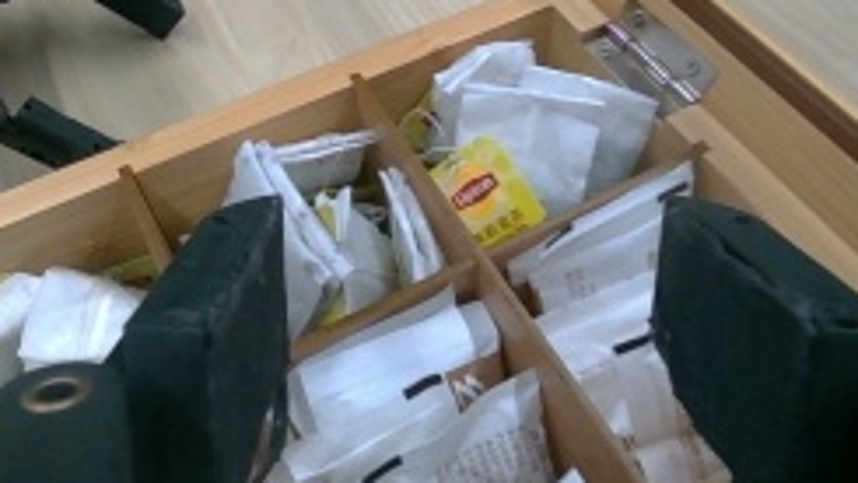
A grasp on the hinge @ 639,50 requires a jaw opening of about 2 cm.
